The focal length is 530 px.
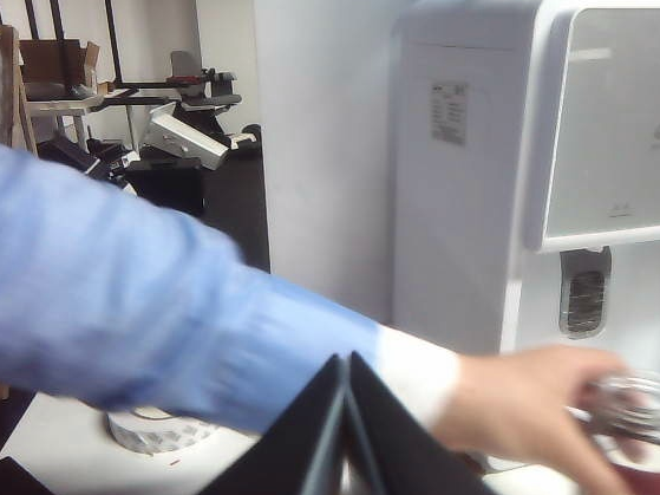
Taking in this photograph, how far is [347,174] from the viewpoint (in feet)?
2.013

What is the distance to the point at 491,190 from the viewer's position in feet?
1.311

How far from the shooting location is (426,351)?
28.5 cm

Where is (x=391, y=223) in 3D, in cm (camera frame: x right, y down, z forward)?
(7.4, -2.9, 64.2)

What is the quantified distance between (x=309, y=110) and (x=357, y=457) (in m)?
0.529

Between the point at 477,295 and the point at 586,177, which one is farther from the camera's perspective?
the point at 477,295

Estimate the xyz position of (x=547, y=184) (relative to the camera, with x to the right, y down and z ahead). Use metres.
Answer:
(0.144, -0.041, 0.351)

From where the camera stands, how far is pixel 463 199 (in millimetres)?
447

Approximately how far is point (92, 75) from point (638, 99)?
2661 mm

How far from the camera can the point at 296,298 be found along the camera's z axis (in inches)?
11.13

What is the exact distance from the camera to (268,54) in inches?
21.84

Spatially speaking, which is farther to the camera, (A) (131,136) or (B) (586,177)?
(A) (131,136)

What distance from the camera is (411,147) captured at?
555mm

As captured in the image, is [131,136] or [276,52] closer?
[276,52]

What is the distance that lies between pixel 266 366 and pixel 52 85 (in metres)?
2.695

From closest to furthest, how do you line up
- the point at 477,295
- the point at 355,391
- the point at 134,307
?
1. the point at 355,391
2. the point at 134,307
3. the point at 477,295

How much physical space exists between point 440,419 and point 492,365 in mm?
46

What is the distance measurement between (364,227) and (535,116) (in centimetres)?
31.8

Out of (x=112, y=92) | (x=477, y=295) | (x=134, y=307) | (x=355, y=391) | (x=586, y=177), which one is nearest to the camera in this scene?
(x=355, y=391)

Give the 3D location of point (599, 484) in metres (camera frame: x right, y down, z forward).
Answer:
(0.141, 0.124, 0.280)

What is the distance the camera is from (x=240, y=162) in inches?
149.15

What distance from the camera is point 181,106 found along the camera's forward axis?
3.464m

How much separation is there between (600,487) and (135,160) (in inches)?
123.99
